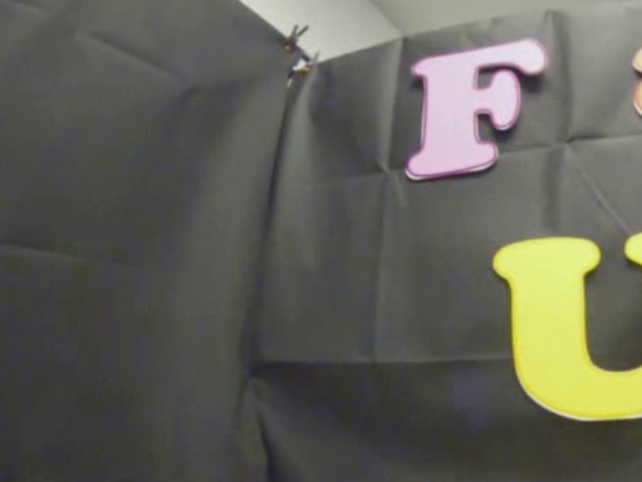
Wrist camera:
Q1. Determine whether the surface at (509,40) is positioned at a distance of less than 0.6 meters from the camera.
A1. No

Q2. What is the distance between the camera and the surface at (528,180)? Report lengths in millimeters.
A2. 793 millimeters

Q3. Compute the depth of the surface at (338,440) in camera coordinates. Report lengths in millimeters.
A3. 823 millimeters

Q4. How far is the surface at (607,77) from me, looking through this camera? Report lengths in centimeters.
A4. 75.7 centimeters

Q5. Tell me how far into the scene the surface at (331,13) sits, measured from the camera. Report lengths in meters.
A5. 2.060 meters

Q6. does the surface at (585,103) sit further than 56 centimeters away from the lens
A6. Yes

